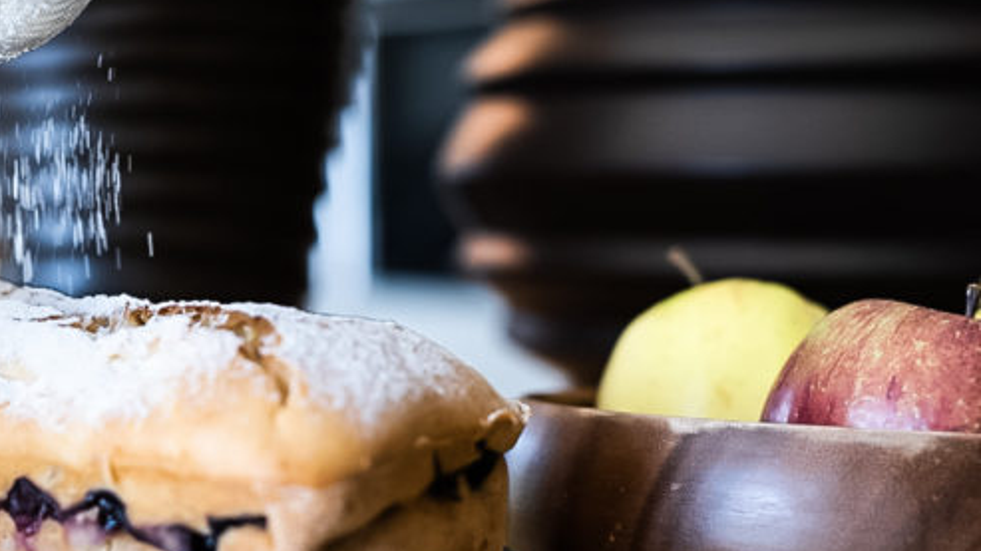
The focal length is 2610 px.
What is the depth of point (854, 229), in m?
0.760
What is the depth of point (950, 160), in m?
0.747
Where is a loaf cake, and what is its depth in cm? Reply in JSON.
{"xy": [122, 474], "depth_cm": 60.4}
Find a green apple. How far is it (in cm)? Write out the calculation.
Pixel: (707, 351)
Endpoints: (597, 398), (822, 307)
Apparent size = √((822 − 597)² + (398 − 307)²) = 243 px
True size ≈ 6.5 cm
Distance = focal length × true size ÷ apparent size = 2610 × 6.5 ÷ 243 = 69.8 cm
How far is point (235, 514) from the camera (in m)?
0.591
